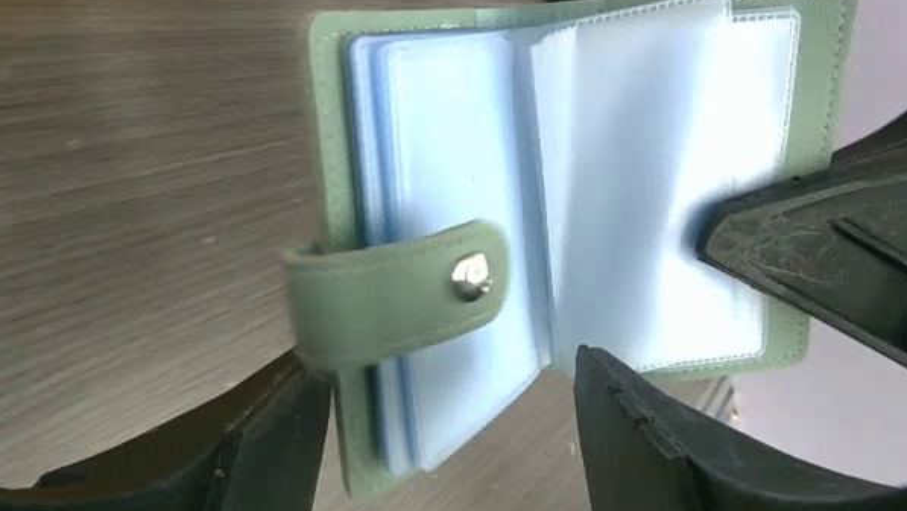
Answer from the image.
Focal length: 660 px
The gripper needs to line up with the card holder at column 540, row 131; what side-to-side move does that take?

right 0.8 inches

Determine the axial distance between the fingertips and the card holder at column 540, row 131.

1.6 inches

